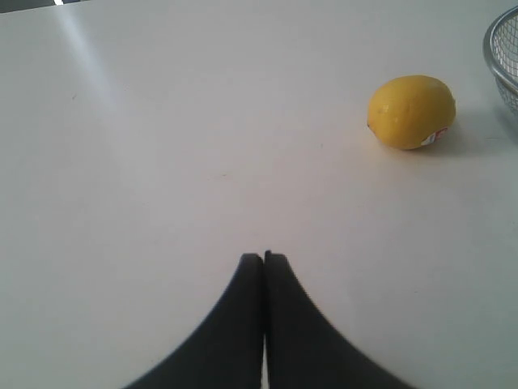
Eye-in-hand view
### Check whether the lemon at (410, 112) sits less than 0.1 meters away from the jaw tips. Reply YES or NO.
NO.

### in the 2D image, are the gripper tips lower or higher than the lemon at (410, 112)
Lower.

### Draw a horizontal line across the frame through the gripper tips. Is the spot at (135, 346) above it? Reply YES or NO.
NO.

